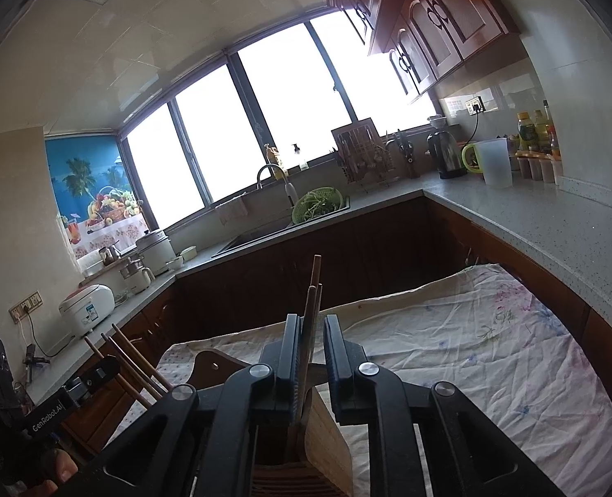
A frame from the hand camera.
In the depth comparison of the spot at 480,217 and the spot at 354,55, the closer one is the spot at 480,217.
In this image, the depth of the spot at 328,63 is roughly 1.50 meters.
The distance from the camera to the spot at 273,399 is 0.07 meters.
